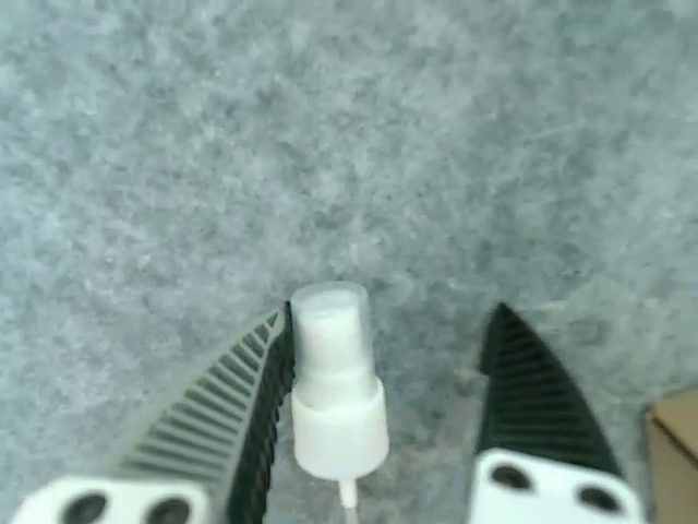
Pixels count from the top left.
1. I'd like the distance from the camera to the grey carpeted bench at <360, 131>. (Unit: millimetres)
115 mm
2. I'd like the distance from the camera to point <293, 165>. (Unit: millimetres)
118 mm
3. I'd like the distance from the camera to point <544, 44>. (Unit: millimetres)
109 mm
